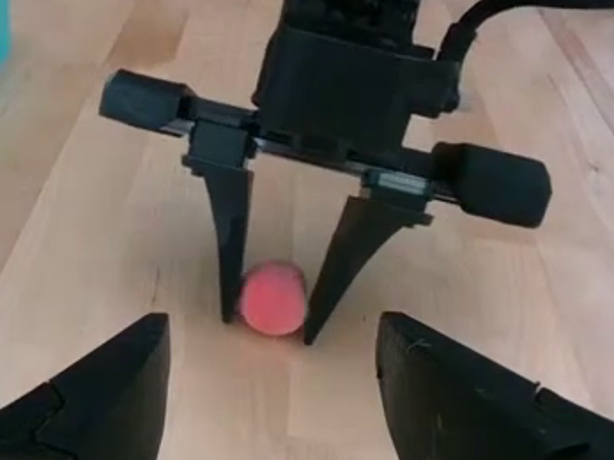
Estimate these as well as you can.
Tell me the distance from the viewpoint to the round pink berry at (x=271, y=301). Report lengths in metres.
0.255
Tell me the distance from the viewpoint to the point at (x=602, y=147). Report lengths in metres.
0.445
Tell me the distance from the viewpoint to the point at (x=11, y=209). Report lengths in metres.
0.284
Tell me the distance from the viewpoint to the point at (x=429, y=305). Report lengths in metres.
0.300
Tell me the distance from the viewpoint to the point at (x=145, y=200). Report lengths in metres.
0.309
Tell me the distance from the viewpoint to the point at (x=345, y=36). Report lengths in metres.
0.212
